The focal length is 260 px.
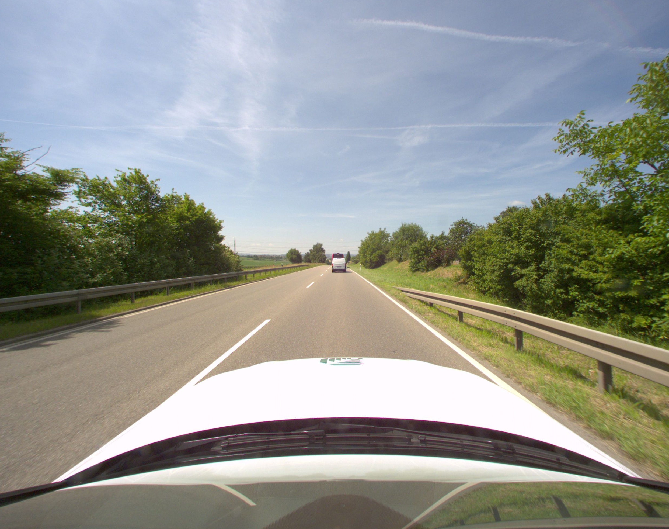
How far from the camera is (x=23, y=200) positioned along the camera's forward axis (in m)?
9.01

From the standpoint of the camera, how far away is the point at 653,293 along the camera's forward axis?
18.7ft

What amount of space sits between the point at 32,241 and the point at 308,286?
1124 centimetres

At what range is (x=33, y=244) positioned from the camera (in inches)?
351

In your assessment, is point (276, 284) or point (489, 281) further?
point (276, 284)

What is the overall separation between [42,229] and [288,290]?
949 centimetres

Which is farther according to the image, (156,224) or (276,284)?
(276,284)

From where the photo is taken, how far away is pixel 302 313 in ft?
25.1

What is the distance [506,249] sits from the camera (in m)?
9.42

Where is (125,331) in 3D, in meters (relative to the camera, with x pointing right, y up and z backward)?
(-4.73, -1.48, -6.00)

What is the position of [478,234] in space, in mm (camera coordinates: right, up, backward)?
(7423, 1503, -13305)

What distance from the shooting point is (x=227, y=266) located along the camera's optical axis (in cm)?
2286

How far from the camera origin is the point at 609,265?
6459 millimetres

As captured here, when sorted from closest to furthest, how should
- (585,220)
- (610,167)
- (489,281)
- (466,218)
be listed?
(610,167)
(585,220)
(489,281)
(466,218)

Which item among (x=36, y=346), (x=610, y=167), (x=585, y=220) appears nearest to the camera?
(x=36, y=346)

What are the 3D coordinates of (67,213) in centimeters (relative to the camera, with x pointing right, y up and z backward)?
(-1124, 211, -1110)

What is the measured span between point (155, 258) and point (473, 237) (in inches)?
648

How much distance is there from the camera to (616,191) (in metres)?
5.92

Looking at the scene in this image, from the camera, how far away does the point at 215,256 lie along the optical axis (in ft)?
72.0

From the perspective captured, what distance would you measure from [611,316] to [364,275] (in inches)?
718

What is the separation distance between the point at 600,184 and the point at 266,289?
1357 centimetres

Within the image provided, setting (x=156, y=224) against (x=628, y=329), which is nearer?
(x=628, y=329)

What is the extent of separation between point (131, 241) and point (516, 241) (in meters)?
16.8
